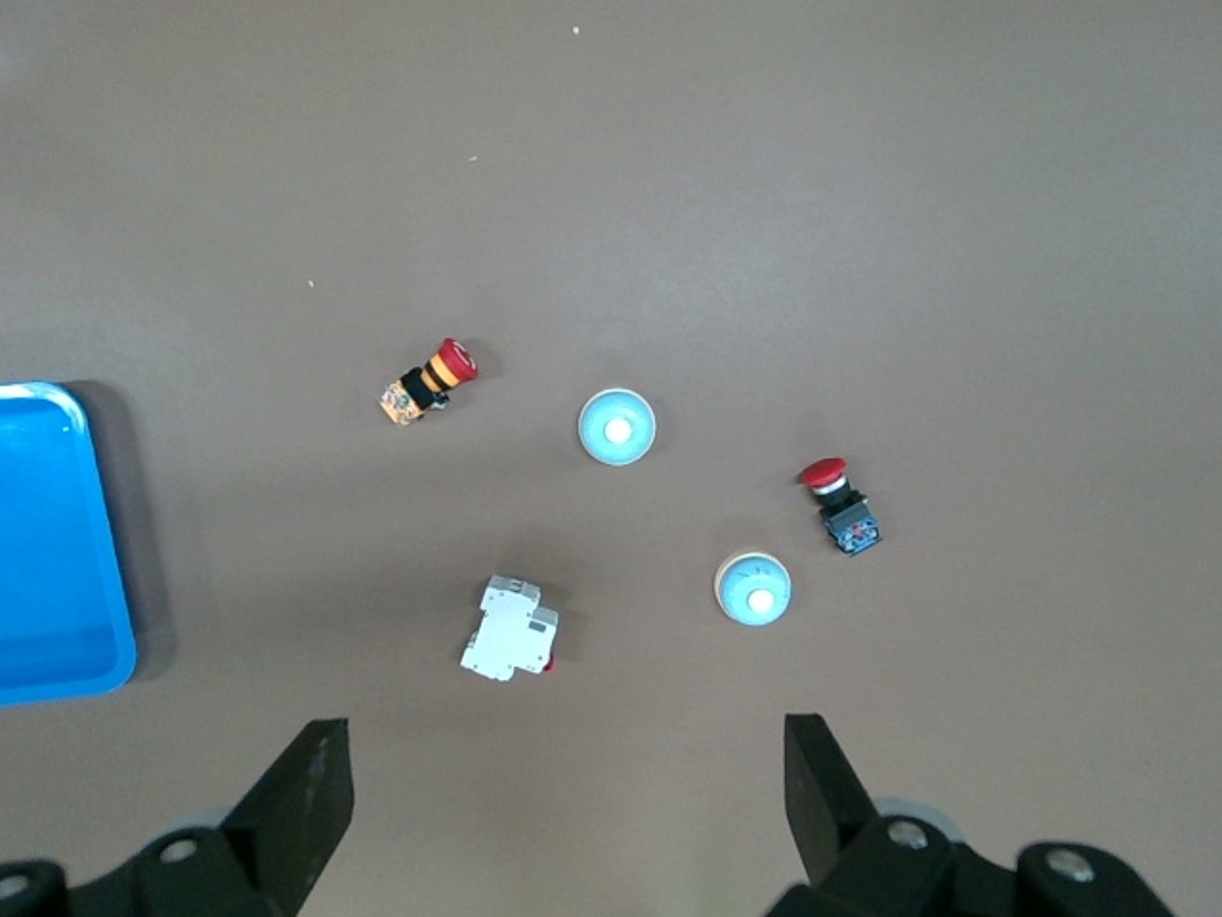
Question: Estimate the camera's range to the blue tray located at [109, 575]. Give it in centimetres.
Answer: 59.9 centimetres

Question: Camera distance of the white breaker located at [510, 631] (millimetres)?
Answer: 610 millimetres

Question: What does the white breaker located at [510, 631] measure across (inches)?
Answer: 2.5 inches

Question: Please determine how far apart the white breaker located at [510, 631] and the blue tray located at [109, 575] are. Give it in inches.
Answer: 13.0 inches

